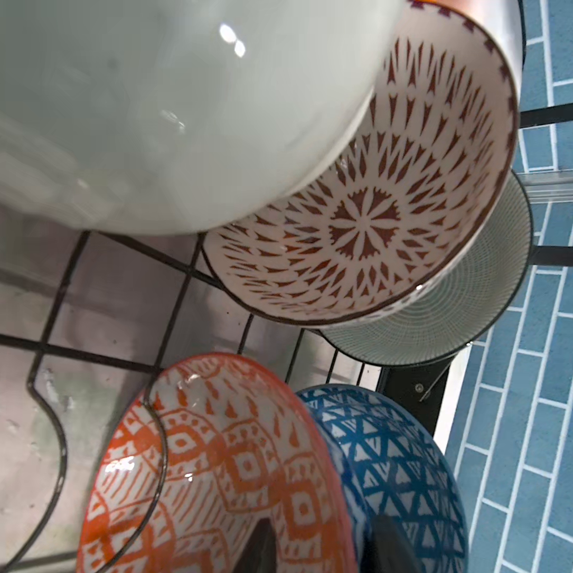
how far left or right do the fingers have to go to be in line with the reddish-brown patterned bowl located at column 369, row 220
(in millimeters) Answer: right by 23
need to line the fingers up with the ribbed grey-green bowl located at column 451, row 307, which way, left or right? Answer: right
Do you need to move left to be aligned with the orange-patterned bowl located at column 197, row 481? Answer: yes
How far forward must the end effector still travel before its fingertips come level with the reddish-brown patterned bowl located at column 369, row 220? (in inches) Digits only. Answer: 4.0
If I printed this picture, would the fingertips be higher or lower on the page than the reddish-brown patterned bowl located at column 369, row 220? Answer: lower
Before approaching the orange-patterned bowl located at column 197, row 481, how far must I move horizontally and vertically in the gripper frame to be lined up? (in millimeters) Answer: left by 46; down by 22
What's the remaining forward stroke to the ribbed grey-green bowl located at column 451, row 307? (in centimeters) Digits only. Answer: 9.7
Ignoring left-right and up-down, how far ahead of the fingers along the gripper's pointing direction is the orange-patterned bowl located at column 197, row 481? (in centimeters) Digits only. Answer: 3.4
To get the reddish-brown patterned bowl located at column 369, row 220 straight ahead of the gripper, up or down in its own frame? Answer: up
